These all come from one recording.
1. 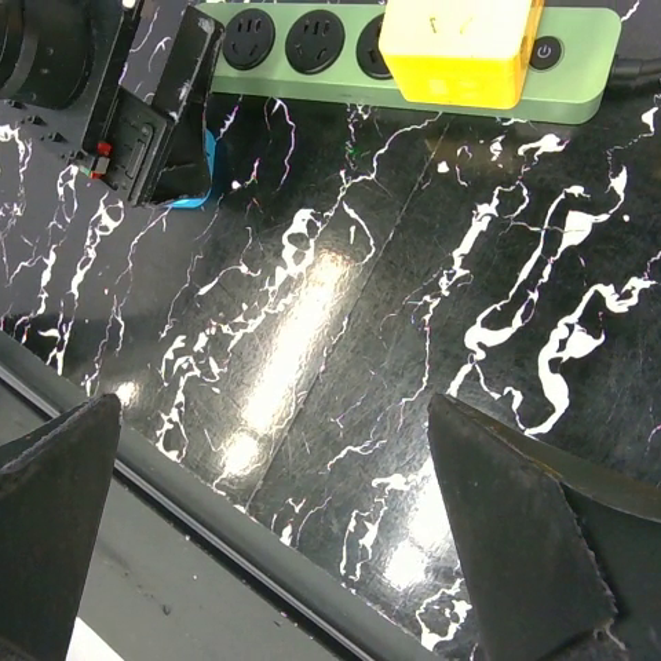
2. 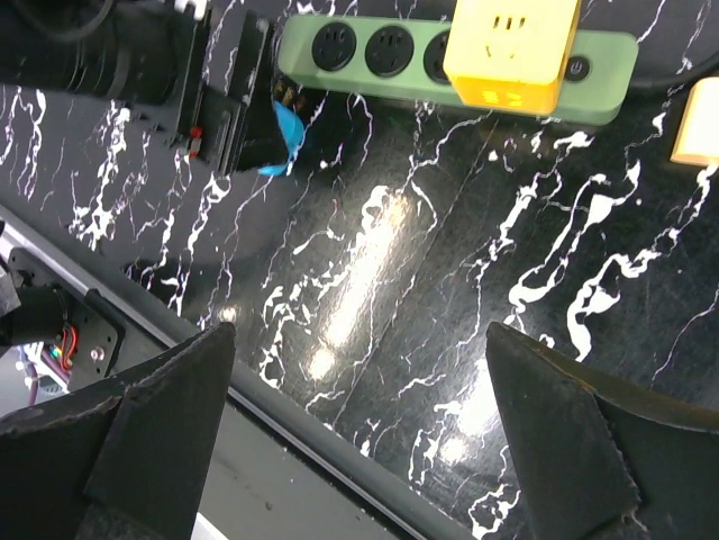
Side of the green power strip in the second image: right.
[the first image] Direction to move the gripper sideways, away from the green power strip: left.
